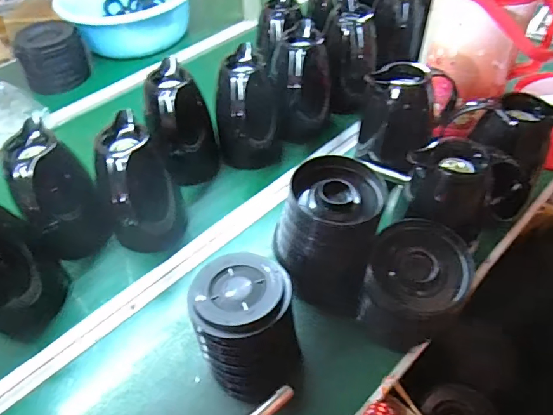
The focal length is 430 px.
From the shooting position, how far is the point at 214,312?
1.605ft

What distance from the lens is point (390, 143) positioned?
0.75 metres

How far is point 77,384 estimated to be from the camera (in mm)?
581

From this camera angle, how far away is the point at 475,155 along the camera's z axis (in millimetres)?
577

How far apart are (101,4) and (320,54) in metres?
0.88

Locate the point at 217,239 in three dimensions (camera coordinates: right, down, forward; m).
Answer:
(-0.103, 0.056, 0.753)

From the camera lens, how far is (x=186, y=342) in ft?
2.03

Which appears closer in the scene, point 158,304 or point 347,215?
point 347,215

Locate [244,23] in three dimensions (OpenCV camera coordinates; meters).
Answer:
(-0.096, -0.552, 1.297)

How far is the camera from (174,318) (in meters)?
0.64

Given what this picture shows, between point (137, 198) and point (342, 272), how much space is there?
34.1 cm

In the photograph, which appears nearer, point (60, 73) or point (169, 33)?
point (60, 73)

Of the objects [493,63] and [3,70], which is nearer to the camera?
[493,63]

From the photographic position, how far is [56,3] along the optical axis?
1.20 m

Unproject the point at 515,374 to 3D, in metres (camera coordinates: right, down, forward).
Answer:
(0.399, 0.278, 0.737)

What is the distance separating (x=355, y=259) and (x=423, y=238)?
0.09 m

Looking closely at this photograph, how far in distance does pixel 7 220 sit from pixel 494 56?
33.12 inches

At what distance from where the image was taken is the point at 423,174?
0.59 meters

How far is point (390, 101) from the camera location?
71.8 cm

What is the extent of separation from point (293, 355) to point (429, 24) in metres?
0.70

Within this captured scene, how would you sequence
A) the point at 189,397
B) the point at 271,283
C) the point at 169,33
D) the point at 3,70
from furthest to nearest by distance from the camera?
the point at 169,33
the point at 3,70
the point at 189,397
the point at 271,283

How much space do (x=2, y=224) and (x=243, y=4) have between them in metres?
0.96

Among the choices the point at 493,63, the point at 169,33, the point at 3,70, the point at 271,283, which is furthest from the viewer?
the point at 169,33
